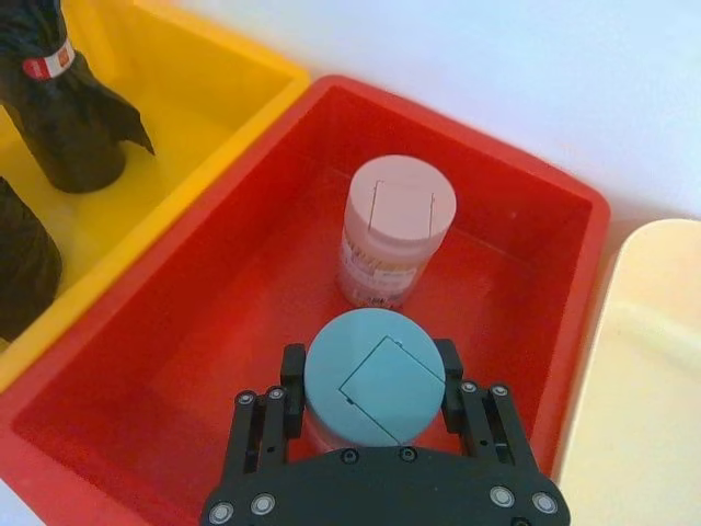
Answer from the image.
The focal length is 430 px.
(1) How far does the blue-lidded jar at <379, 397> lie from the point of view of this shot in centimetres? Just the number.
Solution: 13.8
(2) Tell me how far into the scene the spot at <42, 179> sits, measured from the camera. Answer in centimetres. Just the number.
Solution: 27.0
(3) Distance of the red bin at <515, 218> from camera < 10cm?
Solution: no
